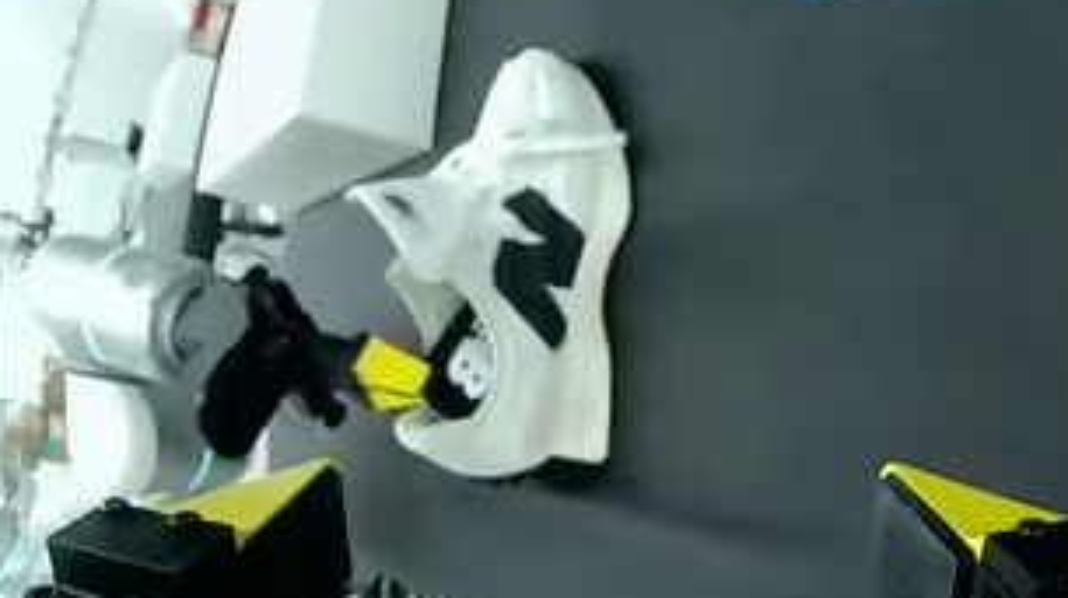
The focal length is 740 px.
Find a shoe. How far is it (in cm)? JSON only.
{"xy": [505, 232], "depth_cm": 43.9}
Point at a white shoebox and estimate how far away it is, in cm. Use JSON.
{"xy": [323, 92], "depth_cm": 60.6}
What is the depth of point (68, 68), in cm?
351.2
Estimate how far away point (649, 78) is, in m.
0.487
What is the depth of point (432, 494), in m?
0.582
